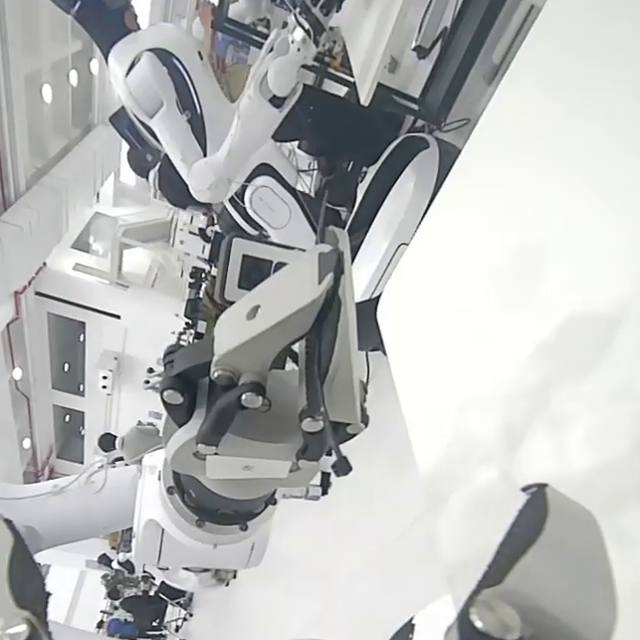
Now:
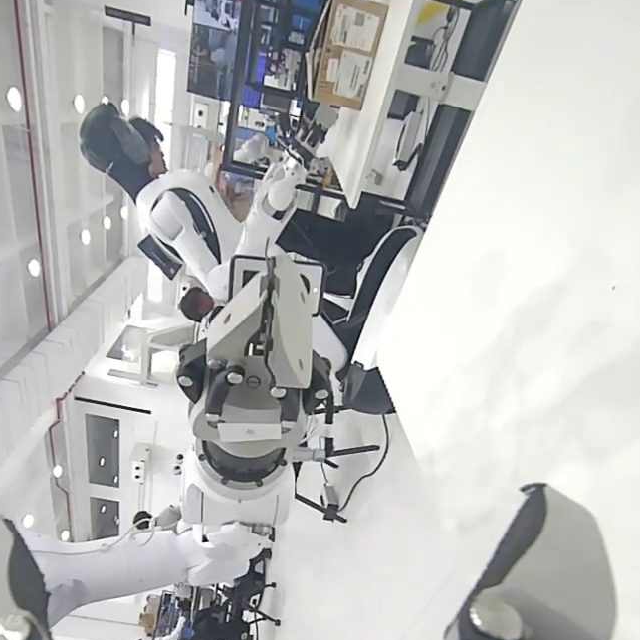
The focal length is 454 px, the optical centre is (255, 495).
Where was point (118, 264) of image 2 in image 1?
[86, 133]
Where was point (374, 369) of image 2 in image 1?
[368, 301]
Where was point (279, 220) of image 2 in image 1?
[278, 108]
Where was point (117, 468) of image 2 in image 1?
[83, 376]
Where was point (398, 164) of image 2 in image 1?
[418, 50]
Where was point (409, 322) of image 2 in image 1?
[419, 276]
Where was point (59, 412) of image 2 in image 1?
[17, 307]
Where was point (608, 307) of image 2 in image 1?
out of view
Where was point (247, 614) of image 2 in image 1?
hidden
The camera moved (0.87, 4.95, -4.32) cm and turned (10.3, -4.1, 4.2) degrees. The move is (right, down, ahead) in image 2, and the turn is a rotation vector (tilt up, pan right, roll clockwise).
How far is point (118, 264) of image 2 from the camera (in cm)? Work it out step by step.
In image 1: (86, 133)
Lens distortion: too large to triangulate
Estimated depth ≈ 618.3 cm
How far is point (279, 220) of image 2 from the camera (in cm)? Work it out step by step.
In image 1: (278, 108)
Lens distortion: small
With the camera's turn undone = (278, 108) rotated by (-10.3, 4.1, -4.2) degrees = (284, 229)
Disparity in y = 229 - 220 = 9 px, too small to triangulate
Estimated depth ≈ 141.0 cm
